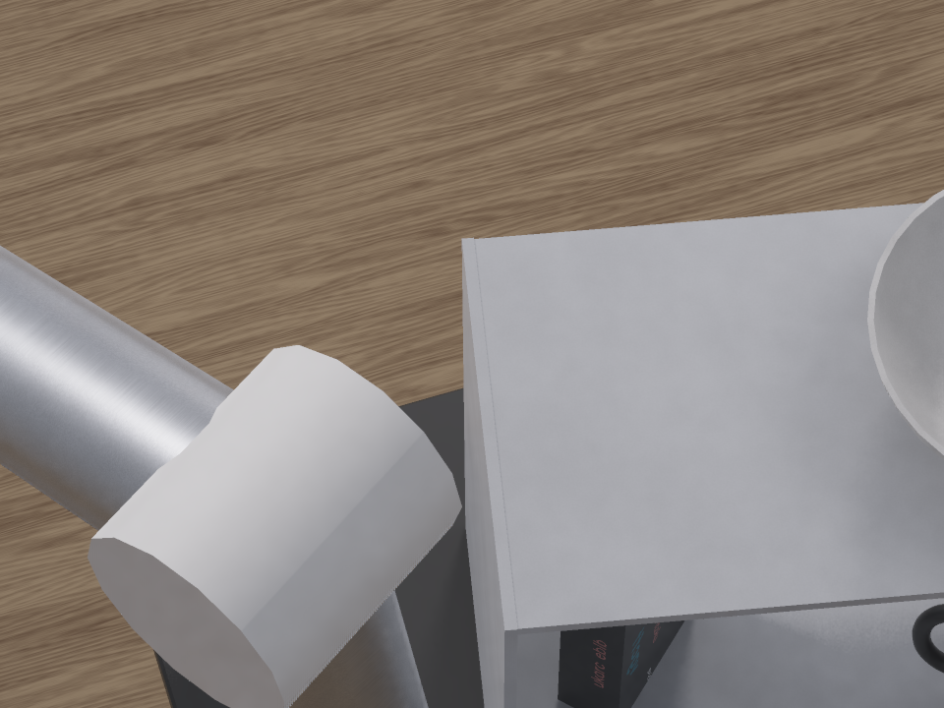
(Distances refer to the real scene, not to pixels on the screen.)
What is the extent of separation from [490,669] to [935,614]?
241 mm

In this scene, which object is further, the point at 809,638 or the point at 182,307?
the point at 182,307

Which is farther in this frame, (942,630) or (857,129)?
(857,129)

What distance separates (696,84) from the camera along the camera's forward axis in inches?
115.61

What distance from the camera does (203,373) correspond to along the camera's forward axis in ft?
4.29

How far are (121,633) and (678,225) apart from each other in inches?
46.56

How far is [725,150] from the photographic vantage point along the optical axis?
289.8 cm

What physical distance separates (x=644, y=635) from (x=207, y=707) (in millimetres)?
251

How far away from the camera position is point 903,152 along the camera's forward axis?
2.90 meters

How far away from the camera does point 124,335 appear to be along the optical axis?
131.6cm

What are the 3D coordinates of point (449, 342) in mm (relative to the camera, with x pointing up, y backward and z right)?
(10, -2794, -19)

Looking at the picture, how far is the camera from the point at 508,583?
1470mm

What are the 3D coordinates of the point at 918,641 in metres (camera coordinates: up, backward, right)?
(-0.154, -1.719, 0.240)

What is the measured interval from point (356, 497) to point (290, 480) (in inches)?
1.05

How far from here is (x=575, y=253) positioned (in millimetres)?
1564

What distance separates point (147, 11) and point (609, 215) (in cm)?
48.3

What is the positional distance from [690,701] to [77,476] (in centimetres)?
56.6

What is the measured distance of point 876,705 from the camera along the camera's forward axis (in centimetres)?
175.7

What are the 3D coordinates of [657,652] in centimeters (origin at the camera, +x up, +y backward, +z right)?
(-16.3, -175.2, 10.1)

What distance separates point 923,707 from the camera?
1.76 metres

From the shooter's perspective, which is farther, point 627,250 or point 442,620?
point 442,620

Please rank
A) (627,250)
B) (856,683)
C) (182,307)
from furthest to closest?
(182,307), (856,683), (627,250)

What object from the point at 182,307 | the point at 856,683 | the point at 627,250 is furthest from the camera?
the point at 182,307
